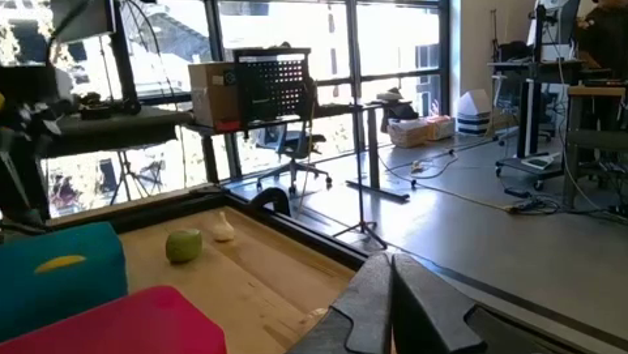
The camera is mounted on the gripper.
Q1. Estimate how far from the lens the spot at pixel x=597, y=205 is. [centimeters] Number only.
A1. 263.9

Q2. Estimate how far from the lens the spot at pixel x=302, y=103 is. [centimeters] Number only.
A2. 267.3

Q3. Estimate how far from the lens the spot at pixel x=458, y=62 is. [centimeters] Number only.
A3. 454.5

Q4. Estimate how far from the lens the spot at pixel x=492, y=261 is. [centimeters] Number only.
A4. 220.9

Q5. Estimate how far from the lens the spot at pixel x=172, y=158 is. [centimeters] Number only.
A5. 318.4

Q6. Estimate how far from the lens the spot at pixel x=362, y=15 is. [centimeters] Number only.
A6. 405.7

